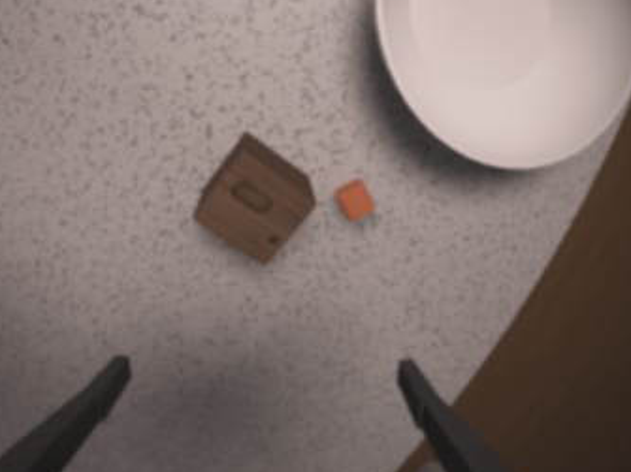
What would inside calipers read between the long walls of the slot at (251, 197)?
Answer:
approx. 0.6 inches
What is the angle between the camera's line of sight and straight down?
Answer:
approx. 26°
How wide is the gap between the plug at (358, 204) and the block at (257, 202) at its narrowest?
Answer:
approx. 1.0 inches
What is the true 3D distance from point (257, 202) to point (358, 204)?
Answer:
approx. 3.5 inches
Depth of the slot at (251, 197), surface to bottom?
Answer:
approx. 0.5 inches
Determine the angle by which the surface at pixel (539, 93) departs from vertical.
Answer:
approx. 44°
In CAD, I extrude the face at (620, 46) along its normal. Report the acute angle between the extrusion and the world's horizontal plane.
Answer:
approx. 14°
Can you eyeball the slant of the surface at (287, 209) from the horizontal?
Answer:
approx. 0°
